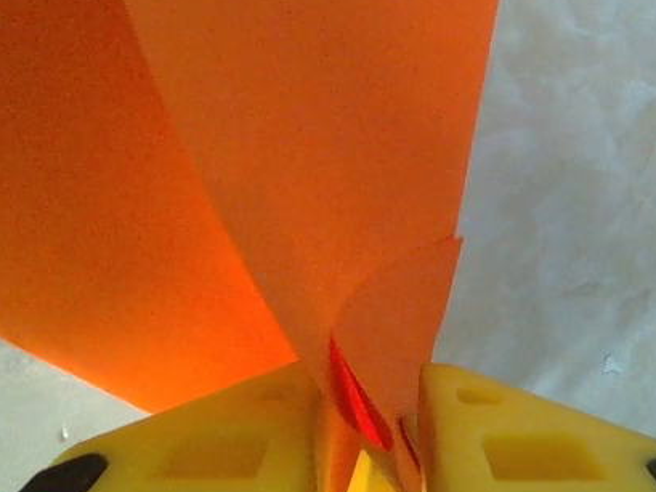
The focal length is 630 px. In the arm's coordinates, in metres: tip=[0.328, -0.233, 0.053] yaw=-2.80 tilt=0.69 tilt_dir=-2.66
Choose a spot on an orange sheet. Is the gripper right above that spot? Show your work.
Orange sheet: at (238, 68)
Going straight down, the gripper lands at: (259, 292)
Offset right in the picture ≈ 0.000 m
Offset up in the picture ≈ 0.041 m
Picture right, in the arm's axes = (cos(yaw), sin(yaw)) = (cos(-2.80), sin(-2.80)) = (-0.942, -0.335)
Picture up, in the arm's axes = (-sin(yaw), cos(yaw)) = (0.335, -0.942)
Move = offset right * picture right + offset up * picture up = 0.000 * (-0.942, -0.335) + 0.041 * (0.335, -0.942) = (0.014, -0.039) m
Goal = tip + move = (0.328, -0.233) + (0.014, -0.039) = (0.342, -0.272) m
Length of the move = sqrt(0.014^2 + (-0.039)^2) = 0.041 m
Lined up (within 0.02 m)? 0.041 >= 0.02, so no
